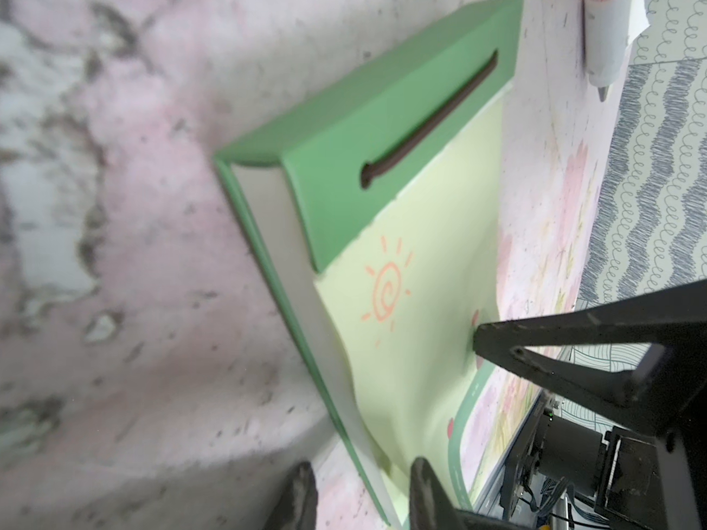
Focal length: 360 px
Find the depth of the point at <324, 23>. Give it in mm. Digits only.
Answer: 72
Please tell me the depth of the point at <286, 34> as seen from the camera. Give it in mm. Digits only.
Answer: 66
Which object, the point at <557, 297> or the point at <270, 344>, has more distance to the camera?
Answer: point at <557, 297>
Compute the depth of the point at <630, 114> in camera coordinates. Give it in mm. Digits only.
Answer: 566
how far away is the point at <386, 516> from the camera in this shot
Give it in mm. Digits only.
Answer: 134
